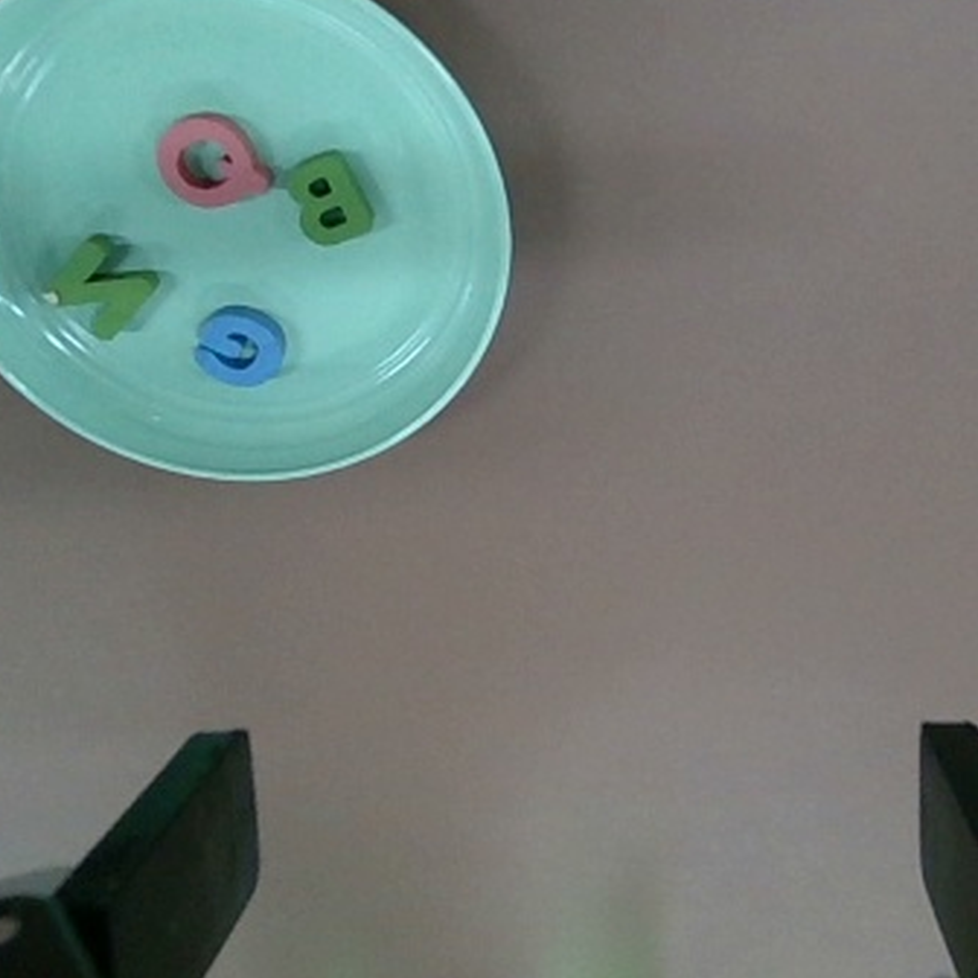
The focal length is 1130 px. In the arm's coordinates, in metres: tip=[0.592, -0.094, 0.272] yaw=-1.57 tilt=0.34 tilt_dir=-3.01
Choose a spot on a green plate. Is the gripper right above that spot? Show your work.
Green plate: at (126, 39)
Where the gripper would land: (586, 170)
Gap right in the image ≈ -0.152 m
Gap up in the image ≈ 0.053 m
Image right, in the arm's axes = (cos(yaw), sin(yaw)) = (cos(-1.57), sin(-1.57)) = (0.001, -1.000)
Image up, in the arm's axes = (-sin(yaw), cos(yaw)) = (1.000, 0.001)
Move = gap right × image right + gap up × image up = -0.152 × (0.001, -1.000) + 0.053 × (1.000, 0.001) = (0.053, 0.152) m
New position = tip + move = (0.592, -0.094) + (0.053, 0.152) = (0.645, 0.058) m
Length of the move = √(0.053² + 0.152²) = 0.161 m
Lined up (within 0.02 m)? 0.161 ≥ 0.02, so no
